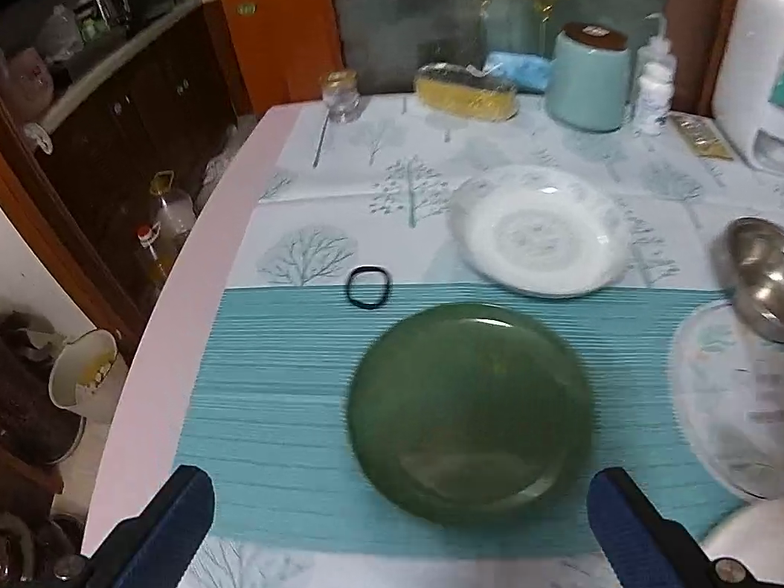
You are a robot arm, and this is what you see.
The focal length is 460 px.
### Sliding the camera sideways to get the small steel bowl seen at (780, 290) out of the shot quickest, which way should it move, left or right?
Left

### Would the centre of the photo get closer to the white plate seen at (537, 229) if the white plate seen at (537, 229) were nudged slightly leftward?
Yes

